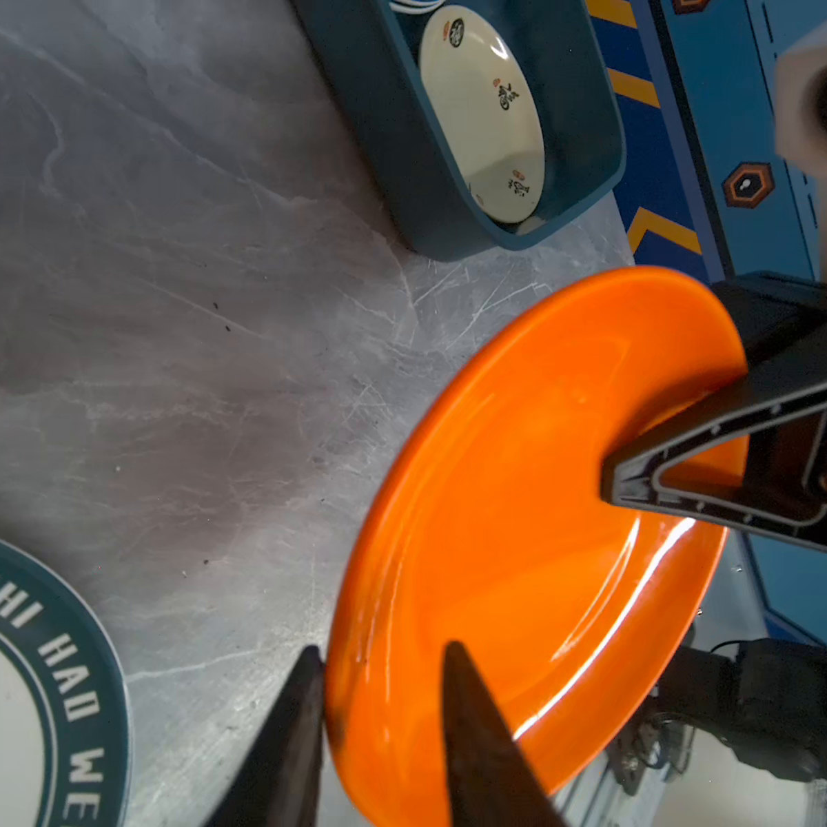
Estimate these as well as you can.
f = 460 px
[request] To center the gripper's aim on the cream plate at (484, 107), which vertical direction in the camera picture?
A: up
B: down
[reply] A: up
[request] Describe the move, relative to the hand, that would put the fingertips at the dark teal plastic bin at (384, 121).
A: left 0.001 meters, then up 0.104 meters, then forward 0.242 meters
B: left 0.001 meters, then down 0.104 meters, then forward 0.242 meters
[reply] A: left 0.001 meters, then up 0.104 meters, then forward 0.242 meters
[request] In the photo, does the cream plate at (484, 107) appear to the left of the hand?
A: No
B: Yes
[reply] A: No
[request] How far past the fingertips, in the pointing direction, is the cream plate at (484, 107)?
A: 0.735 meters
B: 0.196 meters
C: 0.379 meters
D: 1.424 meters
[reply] C: 0.379 meters
